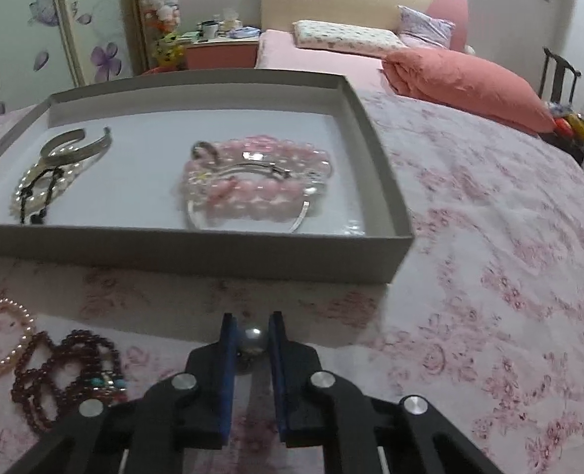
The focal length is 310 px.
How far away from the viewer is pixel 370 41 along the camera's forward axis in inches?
56.02

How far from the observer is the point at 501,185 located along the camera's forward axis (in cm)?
22.6

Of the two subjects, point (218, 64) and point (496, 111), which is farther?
point (218, 64)

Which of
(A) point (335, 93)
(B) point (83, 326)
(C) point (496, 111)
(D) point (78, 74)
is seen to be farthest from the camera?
(D) point (78, 74)

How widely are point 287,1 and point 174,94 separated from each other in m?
1.902

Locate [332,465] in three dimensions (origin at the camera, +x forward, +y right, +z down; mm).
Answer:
(52, 11, 49)

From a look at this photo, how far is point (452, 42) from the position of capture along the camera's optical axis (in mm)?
1634

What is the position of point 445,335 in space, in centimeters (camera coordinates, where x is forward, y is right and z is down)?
(13.0, 7.7, 4.7)

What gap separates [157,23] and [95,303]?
6.952 feet

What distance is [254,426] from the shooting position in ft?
0.324

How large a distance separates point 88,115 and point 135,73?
1988 millimetres

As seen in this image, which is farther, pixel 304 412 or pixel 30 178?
pixel 30 178

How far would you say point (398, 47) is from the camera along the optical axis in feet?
4.697

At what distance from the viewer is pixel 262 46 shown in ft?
4.857

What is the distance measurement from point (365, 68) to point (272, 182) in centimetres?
142.4

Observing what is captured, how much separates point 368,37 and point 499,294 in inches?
70.89

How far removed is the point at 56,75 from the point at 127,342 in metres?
1.540

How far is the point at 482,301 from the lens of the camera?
14.4 cm

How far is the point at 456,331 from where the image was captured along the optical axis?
0.132 m

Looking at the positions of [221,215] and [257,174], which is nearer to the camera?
[221,215]

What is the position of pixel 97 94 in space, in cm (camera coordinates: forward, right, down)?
(24.9, -20.0, -15.6)

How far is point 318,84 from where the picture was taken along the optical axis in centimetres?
26.1

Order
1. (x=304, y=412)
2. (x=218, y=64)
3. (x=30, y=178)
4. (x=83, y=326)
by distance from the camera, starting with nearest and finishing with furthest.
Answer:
(x=304, y=412), (x=83, y=326), (x=30, y=178), (x=218, y=64)
